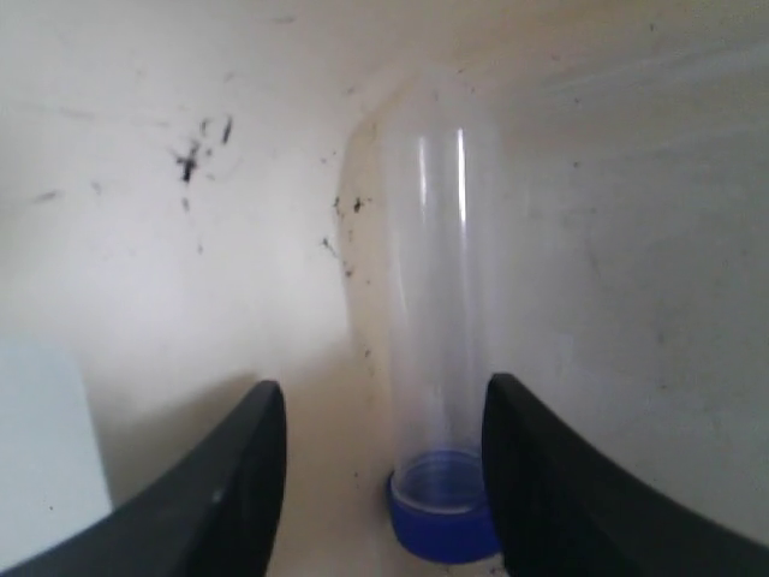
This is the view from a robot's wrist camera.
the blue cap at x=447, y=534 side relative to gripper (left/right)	right
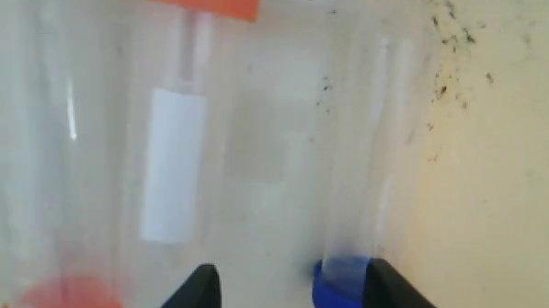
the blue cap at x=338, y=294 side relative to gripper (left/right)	right
